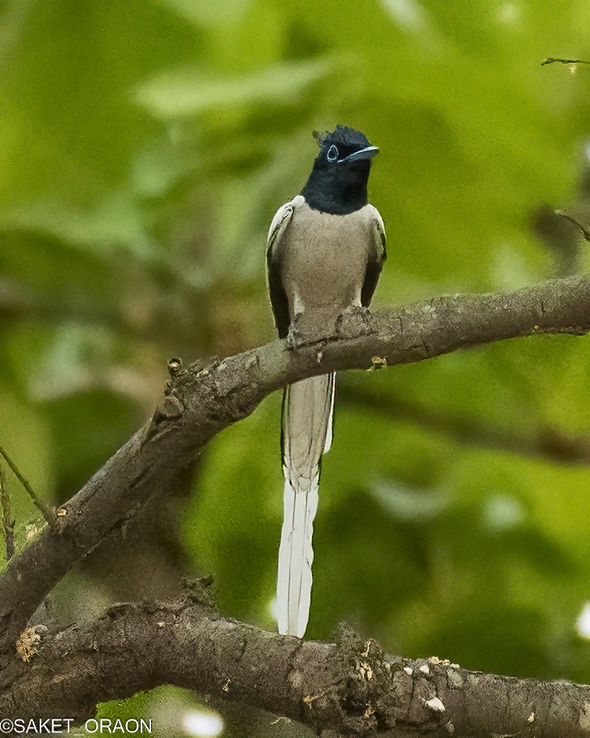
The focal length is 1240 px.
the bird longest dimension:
0.230m
